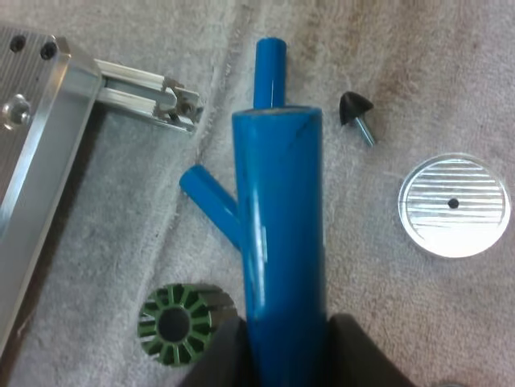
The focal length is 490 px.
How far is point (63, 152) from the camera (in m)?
0.287
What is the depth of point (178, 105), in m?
0.293
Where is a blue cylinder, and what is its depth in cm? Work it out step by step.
Pixel: (270, 48)
Endpoints: (255, 72), (285, 74)
Size in the image = sqrt((285 - 255)^2 + (74 - 72)^2) = 30 px
Physical size ≈ 1.7 cm
Distance = focal length * physical size / size in the image = 490 * 1.7 / 30 = 27.8 cm
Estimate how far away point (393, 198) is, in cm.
26.6
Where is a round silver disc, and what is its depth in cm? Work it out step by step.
Pixel: (455, 207)
Endpoints: (415, 168), (491, 244)
Size in the image = sqrt((491 - 415)^2 + (244 - 168)^2) = 107 px
Physical size ≈ 4.8 cm
Distance = focal length * physical size / size in the image = 490 * 4.8 / 107 = 22.0 cm
